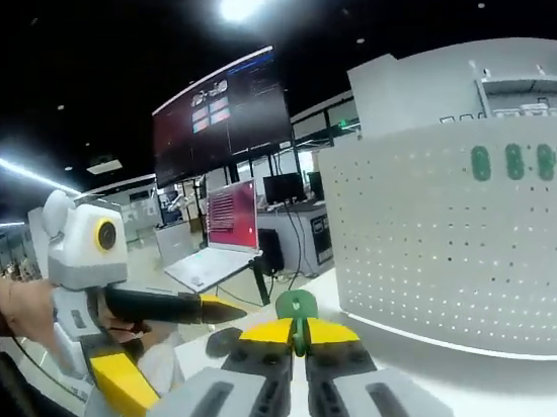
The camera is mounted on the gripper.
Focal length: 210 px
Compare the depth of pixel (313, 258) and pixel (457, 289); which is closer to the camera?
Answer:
pixel (457, 289)
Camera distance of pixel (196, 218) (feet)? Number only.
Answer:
15.1
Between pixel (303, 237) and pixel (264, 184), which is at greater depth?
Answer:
pixel (264, 184)
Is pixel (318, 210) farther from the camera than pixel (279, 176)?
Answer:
No
